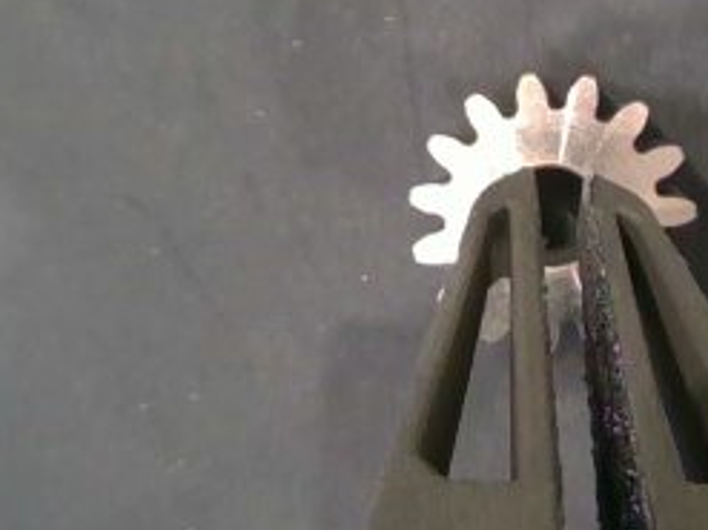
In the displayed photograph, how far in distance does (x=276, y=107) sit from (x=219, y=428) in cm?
6.1

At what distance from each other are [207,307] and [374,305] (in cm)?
3.1

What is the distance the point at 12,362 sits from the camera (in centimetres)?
18.8

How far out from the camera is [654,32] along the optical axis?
15.0 cm

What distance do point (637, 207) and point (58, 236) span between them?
0.358ft

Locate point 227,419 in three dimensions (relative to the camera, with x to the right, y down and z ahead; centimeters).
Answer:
(-2.3, 2.9, 18.0)

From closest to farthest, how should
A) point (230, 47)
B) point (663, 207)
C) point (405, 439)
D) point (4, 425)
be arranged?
point (405, 439), point (663, 207), point (230, 47), point (4, 425)

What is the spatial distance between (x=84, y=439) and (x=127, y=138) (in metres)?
0.059

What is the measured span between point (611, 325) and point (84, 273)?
11.4 cm

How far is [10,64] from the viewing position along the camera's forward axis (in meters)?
0.178

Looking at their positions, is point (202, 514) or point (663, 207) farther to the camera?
point (202, 514)

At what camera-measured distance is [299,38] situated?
0.165 m

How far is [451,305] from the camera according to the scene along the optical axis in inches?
4.10

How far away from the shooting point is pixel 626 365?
0.292ft

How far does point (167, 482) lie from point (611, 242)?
10.7cm

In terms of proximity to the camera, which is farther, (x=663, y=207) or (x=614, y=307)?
(x=663, y=207)

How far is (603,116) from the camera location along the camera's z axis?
154mm

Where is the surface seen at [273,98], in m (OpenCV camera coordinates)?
(-0.014, -0.030, 0.168)

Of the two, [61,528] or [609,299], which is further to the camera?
[61,528]

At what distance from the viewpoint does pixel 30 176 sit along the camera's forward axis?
7.12 inches

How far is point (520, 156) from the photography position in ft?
0.474

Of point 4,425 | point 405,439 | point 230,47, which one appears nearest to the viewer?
point 405,439

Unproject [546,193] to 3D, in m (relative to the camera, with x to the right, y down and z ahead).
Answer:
(0.031, -0.011, 0.144)
